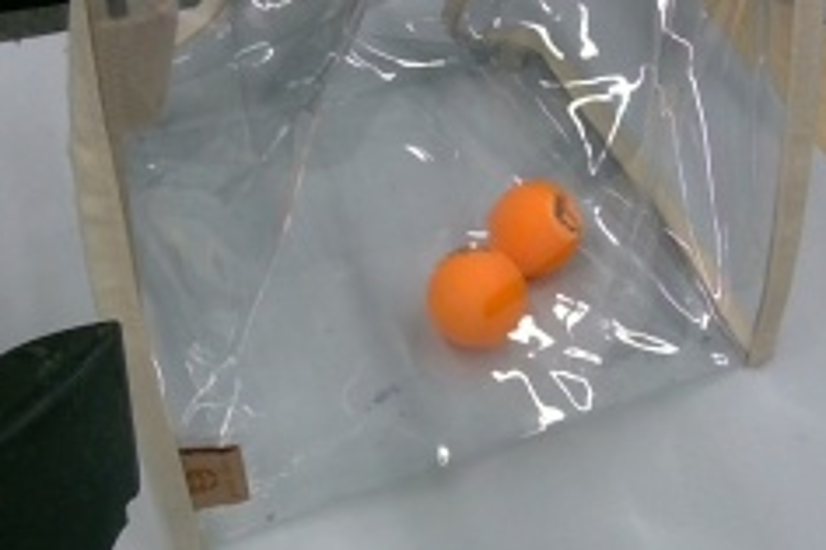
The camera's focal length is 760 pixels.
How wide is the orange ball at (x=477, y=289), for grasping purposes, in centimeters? The span of the orange ball at (x=477, y=289) from edge to edge is 4.0 centimeters.
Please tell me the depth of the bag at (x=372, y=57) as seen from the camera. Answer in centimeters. The bag at (x=372, y=57) appears at a camera distance of 40.1 centimeters.
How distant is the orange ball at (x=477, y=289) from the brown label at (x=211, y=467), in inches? distance from the brown label at (x=211, y=467) to the orange ball at (x=477, y=289) is roughly 4.9 inches
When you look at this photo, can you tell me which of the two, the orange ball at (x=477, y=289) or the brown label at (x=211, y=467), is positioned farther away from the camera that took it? Between the orange ball at (x=477, y=289) and the brown label at (x=211, y=467), the one lying at greater depth is the orange ball.
